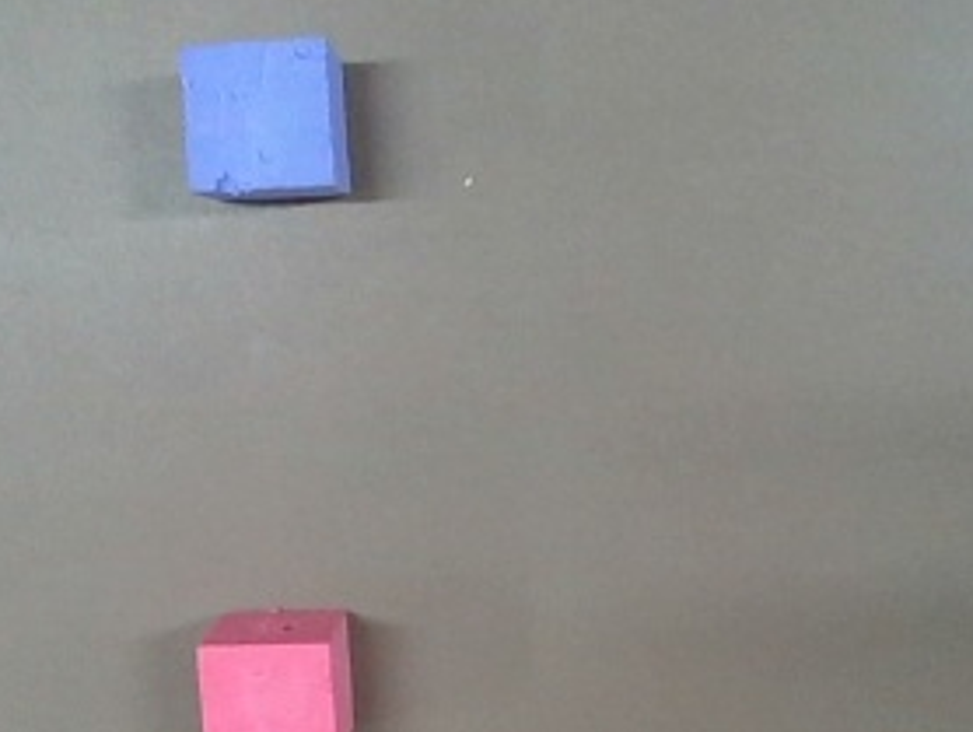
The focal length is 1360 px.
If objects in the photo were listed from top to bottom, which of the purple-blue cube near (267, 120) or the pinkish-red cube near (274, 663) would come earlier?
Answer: the purple-blue cube
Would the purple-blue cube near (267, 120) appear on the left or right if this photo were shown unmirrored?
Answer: left
